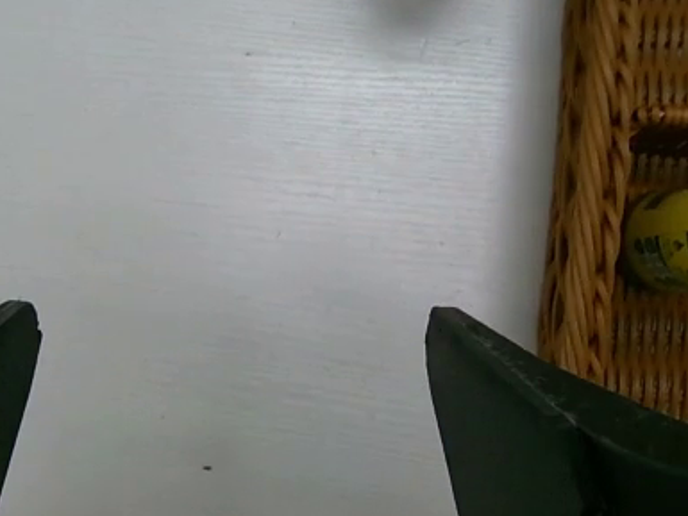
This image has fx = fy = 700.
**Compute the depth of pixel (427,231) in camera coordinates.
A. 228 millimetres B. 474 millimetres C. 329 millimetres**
C

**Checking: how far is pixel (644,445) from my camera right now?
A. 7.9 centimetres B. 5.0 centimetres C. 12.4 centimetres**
A

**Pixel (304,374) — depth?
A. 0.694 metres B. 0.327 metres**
B

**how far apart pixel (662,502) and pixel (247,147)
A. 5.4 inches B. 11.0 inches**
B

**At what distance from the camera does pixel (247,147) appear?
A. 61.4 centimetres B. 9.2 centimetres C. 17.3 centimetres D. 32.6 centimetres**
D

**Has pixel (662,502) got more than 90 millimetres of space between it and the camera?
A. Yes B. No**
B

